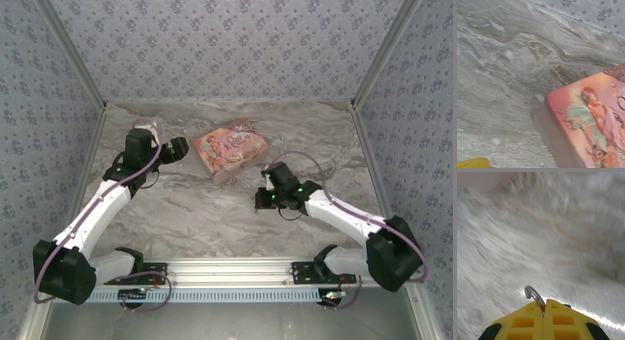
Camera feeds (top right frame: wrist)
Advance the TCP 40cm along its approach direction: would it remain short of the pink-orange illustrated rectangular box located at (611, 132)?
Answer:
no
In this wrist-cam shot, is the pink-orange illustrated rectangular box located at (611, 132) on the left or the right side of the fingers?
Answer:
Should be right.
